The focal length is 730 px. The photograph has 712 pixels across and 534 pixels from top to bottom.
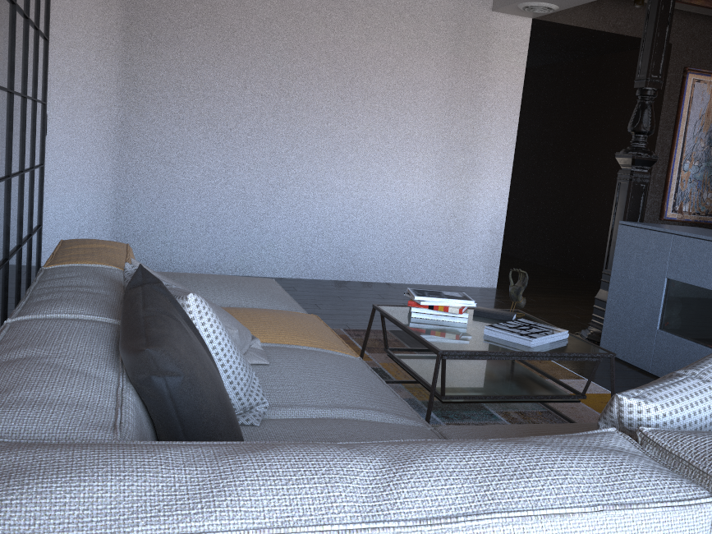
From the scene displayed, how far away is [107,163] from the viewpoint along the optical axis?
558 cm

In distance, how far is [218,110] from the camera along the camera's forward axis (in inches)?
226

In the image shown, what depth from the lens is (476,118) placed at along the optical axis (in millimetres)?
6392

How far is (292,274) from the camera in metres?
6.15

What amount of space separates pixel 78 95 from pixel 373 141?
2.33m

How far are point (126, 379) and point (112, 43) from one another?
15.5 feet

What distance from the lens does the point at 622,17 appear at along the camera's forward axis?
261 inches

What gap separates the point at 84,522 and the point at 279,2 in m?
5.50

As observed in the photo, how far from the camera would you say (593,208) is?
7.87 m

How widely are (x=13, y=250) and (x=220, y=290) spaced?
108 centimetres

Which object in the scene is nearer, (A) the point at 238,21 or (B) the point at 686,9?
(A) the point at 238,21

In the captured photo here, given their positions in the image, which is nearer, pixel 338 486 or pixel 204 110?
pixel 338 486

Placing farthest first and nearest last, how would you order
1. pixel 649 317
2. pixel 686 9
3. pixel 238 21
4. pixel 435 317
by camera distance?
1. pixel 686 9
2. pixel 238 21
3. pixel 649 317
4. pixel 435 317

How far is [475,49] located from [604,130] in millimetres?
2234

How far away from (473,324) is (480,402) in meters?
0.45

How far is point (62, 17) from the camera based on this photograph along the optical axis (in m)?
5.32

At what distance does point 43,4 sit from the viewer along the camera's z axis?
418cm

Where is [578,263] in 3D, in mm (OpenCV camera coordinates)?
(2476, -41, 8074)

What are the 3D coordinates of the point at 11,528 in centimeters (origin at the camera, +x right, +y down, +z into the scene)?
(-35, 27, 75)

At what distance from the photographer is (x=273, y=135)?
5.91 meters

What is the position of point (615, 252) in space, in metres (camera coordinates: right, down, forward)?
(1.62, -0.09, 4.52)

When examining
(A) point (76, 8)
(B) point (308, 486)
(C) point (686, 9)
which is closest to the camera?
(B) point (308, 486)

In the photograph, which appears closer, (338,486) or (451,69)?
(338,486)
